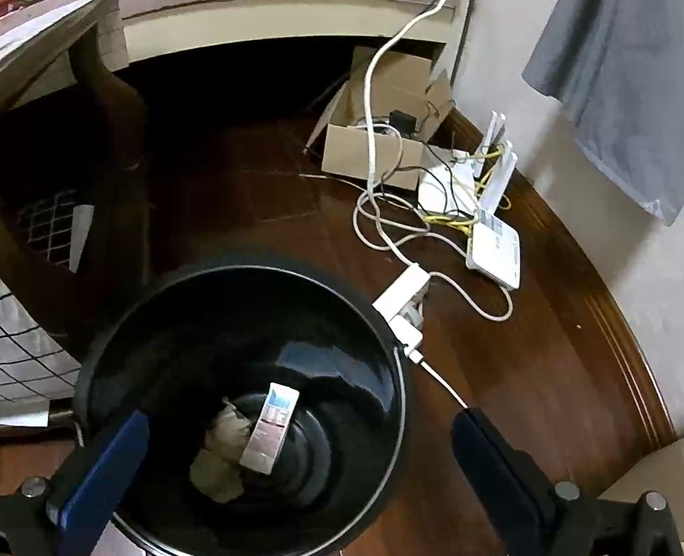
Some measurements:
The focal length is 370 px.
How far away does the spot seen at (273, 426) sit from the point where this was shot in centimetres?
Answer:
Approx. 39.1 cm
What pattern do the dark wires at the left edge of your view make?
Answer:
A crisscross grid
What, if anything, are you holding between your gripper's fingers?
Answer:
Nothing
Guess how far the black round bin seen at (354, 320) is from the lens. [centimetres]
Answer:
Approx. 28.4 cm
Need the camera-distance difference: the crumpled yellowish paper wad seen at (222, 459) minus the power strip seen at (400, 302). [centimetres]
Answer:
Approx. -11.8 cm
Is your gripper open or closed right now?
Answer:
Your gripper is open, with its two fingers spread wide apart.
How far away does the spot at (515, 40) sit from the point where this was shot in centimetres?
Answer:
Approx. 60.7 cm
